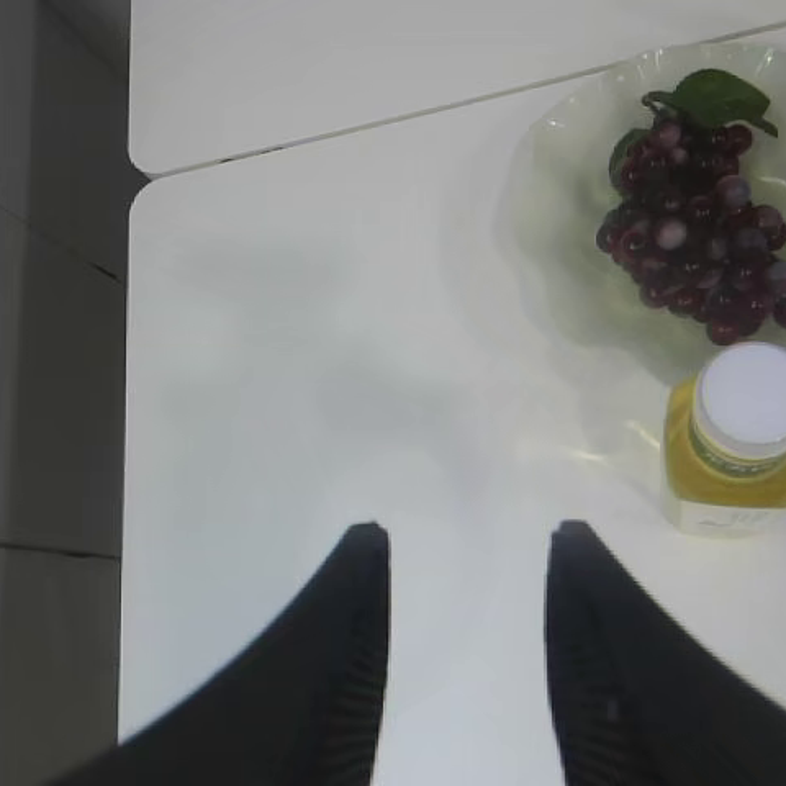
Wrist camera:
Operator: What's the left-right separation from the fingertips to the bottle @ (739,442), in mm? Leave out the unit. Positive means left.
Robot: -99
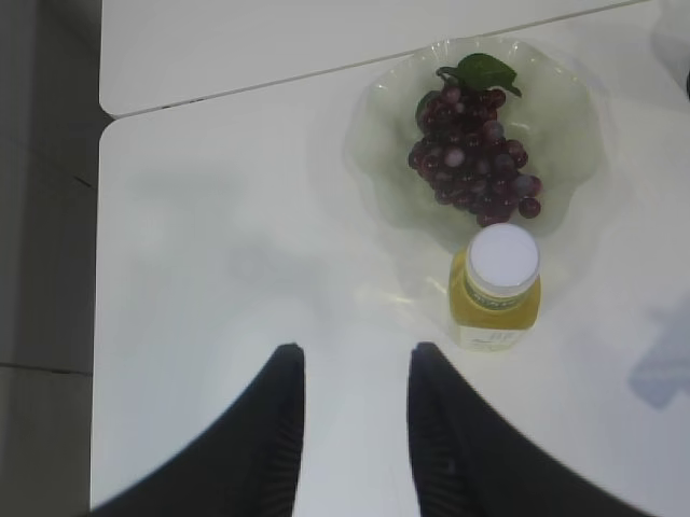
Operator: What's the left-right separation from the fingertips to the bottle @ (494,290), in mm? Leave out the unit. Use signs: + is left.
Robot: -81
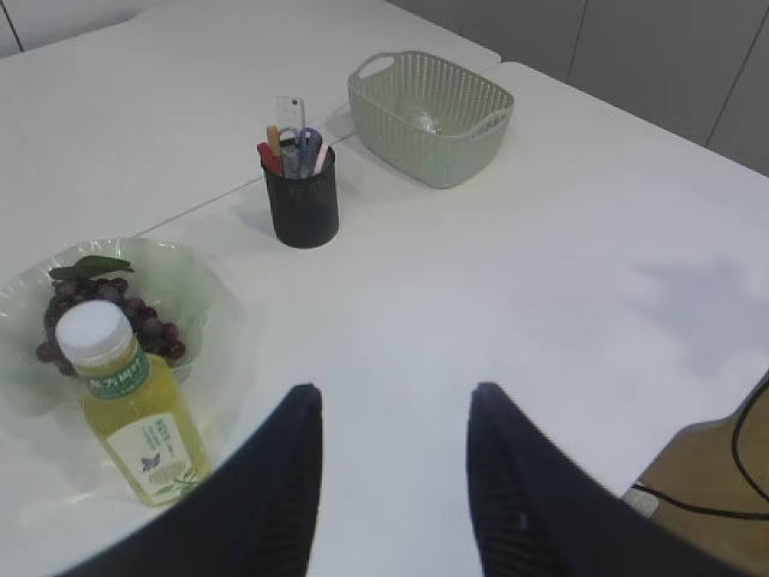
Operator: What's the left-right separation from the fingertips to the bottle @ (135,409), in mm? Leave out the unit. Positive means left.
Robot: 172
